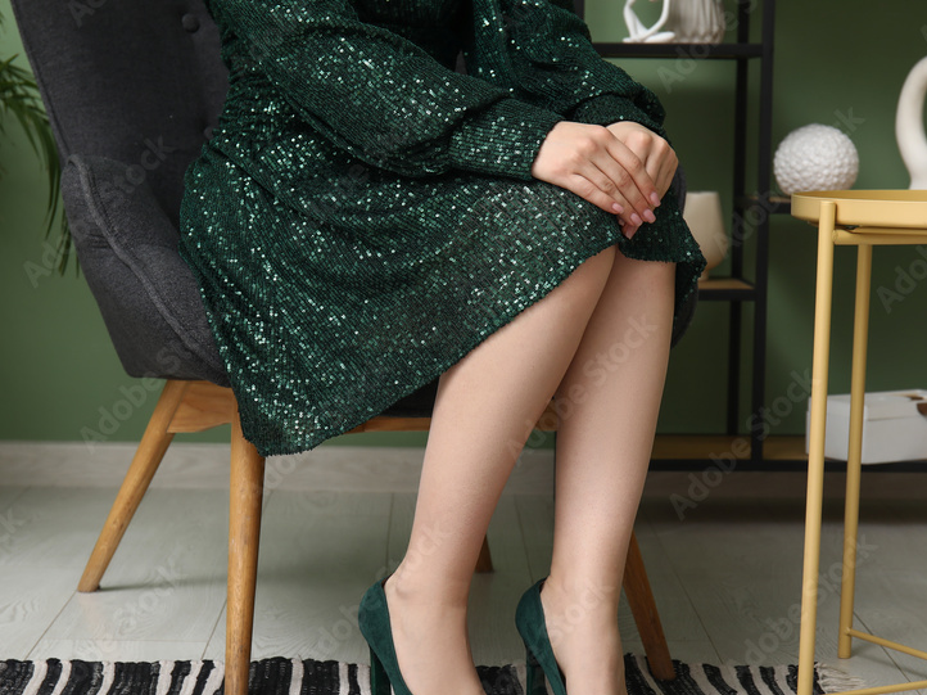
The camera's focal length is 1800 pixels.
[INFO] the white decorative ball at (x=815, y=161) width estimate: 119 mm
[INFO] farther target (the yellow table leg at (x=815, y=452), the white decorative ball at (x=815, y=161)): the white decorative ball
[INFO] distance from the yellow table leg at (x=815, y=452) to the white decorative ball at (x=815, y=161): 836 mm
